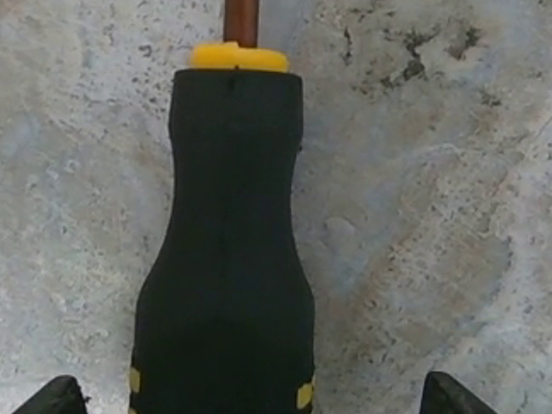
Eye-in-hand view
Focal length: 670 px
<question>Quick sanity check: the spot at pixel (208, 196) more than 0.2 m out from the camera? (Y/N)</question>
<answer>N</answer>
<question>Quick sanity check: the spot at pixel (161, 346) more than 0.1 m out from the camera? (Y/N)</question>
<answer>N</answer>
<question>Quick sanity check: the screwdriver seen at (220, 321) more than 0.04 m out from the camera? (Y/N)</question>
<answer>Y</answer>
